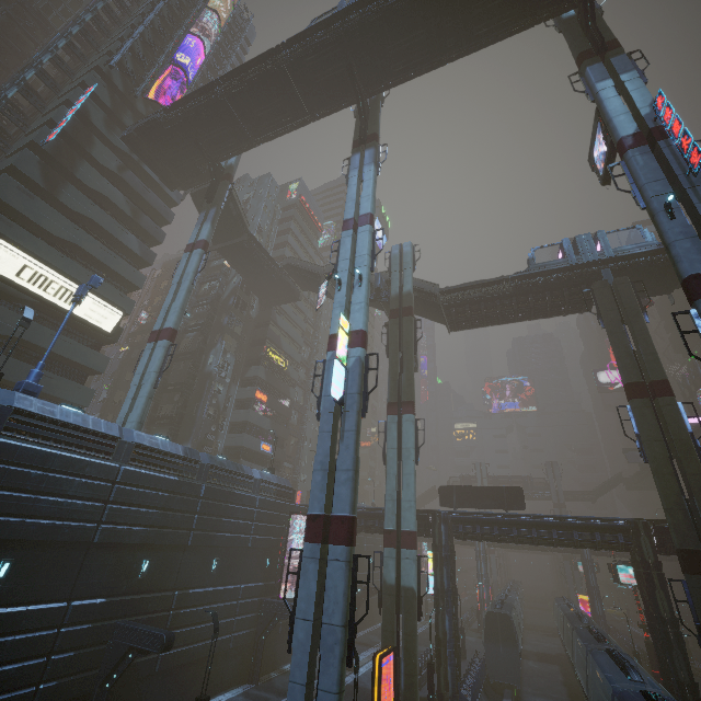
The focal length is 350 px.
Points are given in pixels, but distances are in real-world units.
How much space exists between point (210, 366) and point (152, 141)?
23.0 metres

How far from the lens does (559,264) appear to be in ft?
95.4

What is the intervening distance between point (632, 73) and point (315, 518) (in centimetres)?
2855

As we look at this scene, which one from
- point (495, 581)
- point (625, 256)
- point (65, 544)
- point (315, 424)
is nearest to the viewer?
point (65, 544)

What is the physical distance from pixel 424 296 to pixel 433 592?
2568 cm

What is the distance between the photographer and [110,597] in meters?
17.6

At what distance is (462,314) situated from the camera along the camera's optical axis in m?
32.0

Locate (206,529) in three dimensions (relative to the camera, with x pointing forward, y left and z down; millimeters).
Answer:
(23141, 9509, 11823)

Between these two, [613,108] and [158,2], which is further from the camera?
[158,2]

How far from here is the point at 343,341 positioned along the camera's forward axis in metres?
17.7

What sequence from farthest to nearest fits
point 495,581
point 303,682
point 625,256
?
point 495,581 → point 625,256 → point 303,682

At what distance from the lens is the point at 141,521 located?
758 inches

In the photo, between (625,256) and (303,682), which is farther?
(625,256)

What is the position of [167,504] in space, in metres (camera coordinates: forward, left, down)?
(20.78, 10.88, 9.12)

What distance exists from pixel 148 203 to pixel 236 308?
583 inches

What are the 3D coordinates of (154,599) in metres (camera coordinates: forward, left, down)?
(19.38, 10.81, 13.77)

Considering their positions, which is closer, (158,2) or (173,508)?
(173,508)

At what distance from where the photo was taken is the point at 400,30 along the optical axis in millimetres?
24766

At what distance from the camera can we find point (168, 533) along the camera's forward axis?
20609 mm

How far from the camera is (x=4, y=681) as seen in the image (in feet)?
44.5

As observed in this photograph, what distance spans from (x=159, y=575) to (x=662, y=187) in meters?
32.2

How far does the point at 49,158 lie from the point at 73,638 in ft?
110

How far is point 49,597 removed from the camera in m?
15.3
